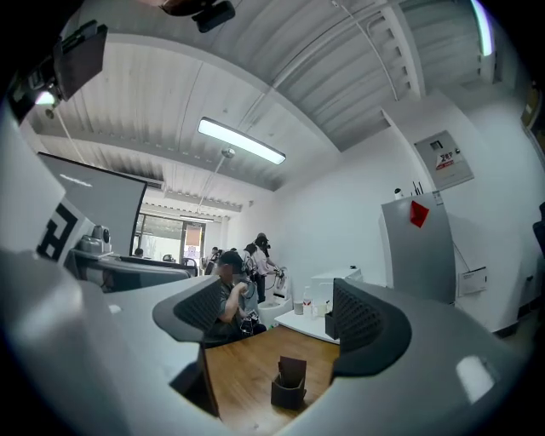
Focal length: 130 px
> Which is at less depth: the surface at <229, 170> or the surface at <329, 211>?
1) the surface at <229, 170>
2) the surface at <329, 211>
2
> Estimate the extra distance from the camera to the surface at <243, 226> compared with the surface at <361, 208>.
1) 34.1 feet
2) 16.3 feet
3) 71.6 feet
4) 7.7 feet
4
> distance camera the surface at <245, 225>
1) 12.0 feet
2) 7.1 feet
1
